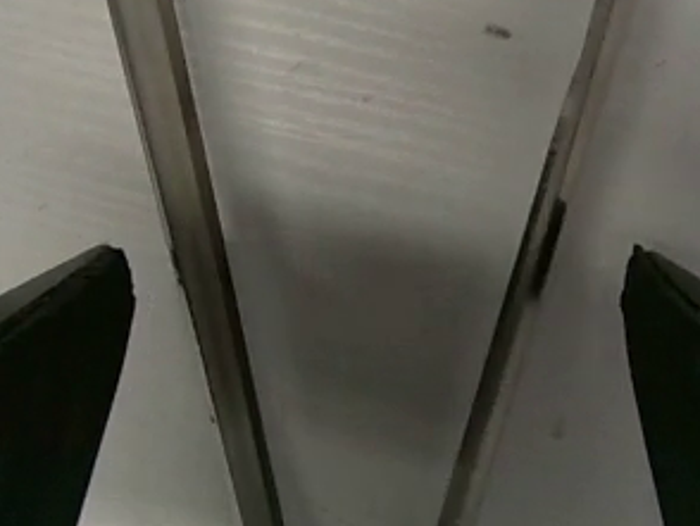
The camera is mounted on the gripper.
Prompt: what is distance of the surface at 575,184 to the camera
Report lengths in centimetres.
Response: 15.5 cm

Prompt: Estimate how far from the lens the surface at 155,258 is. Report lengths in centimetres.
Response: 17.4 cm

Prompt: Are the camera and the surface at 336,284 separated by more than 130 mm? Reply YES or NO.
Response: YES

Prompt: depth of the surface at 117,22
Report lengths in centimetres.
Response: 15.8 cm

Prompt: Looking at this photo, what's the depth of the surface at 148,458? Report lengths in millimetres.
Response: 192 mm

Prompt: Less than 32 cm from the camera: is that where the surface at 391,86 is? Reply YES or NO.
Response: YES

